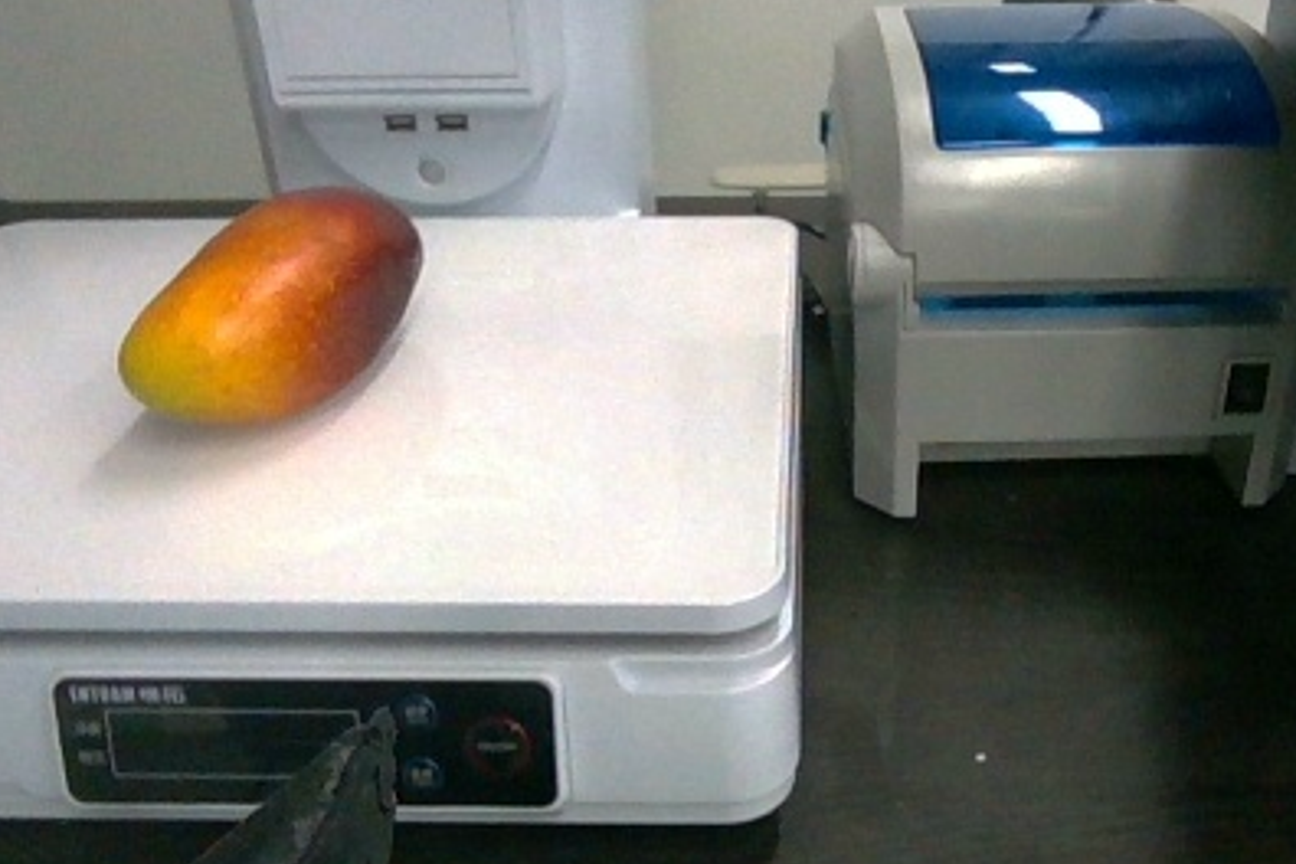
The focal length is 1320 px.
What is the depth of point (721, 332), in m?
0.47
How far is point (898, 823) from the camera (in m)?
0.39
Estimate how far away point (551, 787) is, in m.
0.35
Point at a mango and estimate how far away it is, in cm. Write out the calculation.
Location: (273, 319)
Edges: (207, 243), (348, 384)
Apparent span = √((348 − 207)² + (384 − 243)²) = 199 px
Actual span ≈ 5.9 cm
Depth = focal length × actual span / apparent span = 1320 × 5.9 / 199 = 39.1 cm
